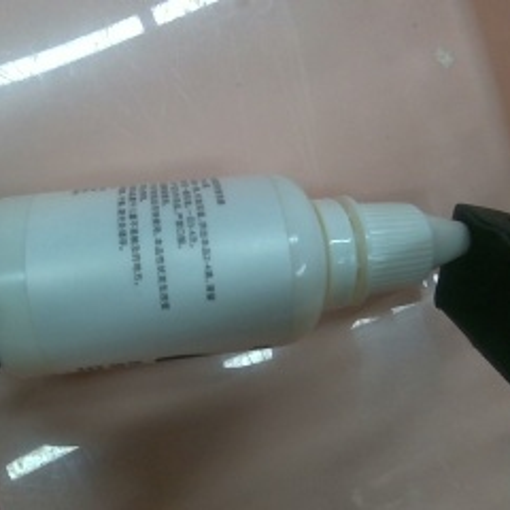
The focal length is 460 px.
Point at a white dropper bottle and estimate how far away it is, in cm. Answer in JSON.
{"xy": [198, 266], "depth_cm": 7.2}
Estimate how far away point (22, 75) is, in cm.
9.3
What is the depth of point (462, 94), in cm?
10.0
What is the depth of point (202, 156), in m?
0.098
